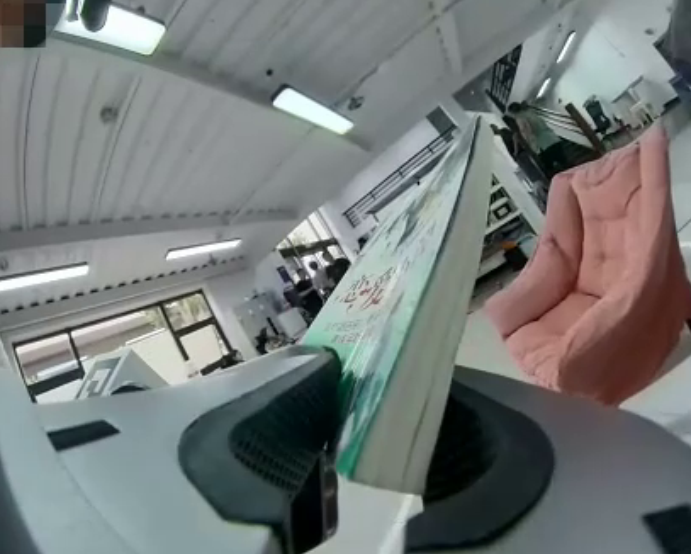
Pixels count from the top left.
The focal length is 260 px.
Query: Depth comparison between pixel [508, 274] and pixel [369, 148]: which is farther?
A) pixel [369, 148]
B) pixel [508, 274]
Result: A)
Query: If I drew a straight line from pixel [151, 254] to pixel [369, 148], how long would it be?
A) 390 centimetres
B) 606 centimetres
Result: A)
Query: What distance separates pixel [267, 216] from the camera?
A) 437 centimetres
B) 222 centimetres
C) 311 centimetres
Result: A)
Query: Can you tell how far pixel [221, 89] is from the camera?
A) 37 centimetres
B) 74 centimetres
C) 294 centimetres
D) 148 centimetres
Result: D)
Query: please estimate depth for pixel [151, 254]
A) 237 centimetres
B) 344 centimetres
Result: B)
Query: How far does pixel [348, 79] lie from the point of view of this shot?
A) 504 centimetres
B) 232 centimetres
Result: B)
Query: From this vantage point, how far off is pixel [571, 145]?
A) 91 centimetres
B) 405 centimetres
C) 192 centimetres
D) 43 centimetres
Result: B)
